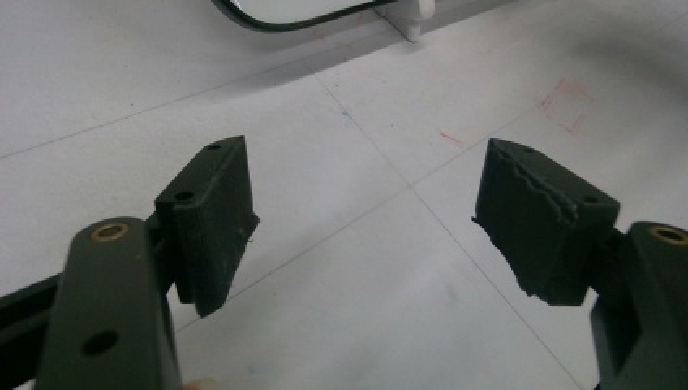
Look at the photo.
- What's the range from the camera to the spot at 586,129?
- I'd estimate 8.5 inches.
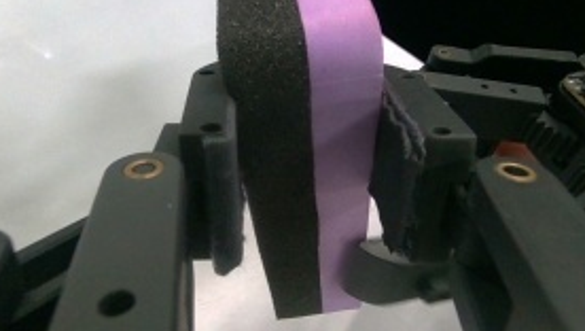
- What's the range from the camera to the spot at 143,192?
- I'd estimate 2.8 inches.
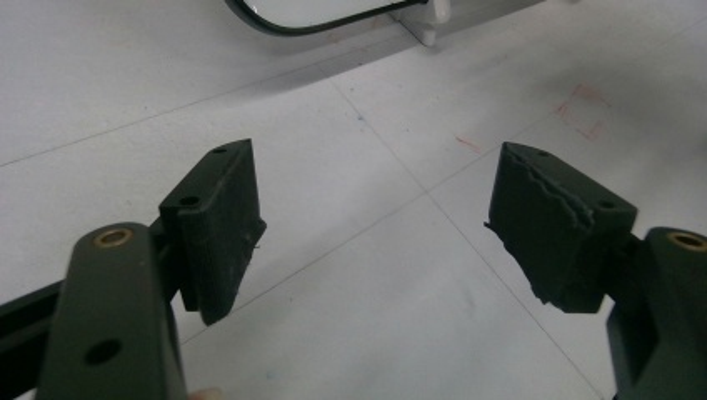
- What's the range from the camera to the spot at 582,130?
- I'd estimate 8.6 inches.
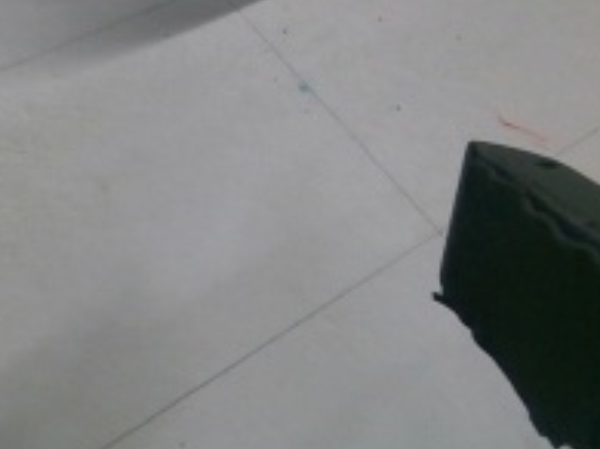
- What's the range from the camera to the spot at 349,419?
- I'd estimate 5.4 inches.
